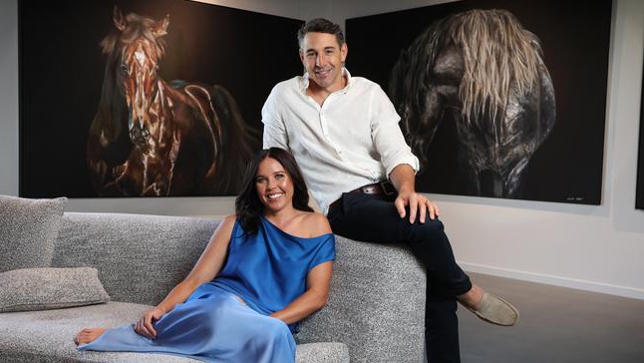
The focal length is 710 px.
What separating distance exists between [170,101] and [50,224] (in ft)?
13.3

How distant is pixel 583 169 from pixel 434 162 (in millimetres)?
1584

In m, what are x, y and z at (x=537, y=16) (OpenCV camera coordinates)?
(1.98, -1.52, 6.52)

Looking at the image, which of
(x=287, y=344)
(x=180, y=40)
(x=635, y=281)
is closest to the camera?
(x=287, y=344)

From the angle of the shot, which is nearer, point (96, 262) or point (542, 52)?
point (96, 262)

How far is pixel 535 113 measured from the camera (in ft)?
21.3

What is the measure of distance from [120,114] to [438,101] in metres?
3.16

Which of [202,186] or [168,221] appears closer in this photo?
[168,221]

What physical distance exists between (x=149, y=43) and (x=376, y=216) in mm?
4965

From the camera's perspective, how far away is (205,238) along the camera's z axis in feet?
10.3

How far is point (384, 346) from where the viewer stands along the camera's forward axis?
2.63 meters

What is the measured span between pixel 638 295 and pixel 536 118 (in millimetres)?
1768

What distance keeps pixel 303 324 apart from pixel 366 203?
53 centimetres

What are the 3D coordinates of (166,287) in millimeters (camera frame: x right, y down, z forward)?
(-689, 472, 3151)

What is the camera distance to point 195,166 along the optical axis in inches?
291

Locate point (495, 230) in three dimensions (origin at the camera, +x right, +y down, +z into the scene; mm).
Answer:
(1700, 482, 6936)

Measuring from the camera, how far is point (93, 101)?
6579 millimetres

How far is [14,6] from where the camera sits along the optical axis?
609 cm

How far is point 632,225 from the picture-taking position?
19.7 ft

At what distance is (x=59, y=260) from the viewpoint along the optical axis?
3.25m

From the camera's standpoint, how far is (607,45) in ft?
19.8

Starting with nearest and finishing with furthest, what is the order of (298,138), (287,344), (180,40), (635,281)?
1. (287,344)
2. (298,138)
3. (635,281)
4. (180,40)

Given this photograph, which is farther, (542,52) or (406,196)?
(542,52)
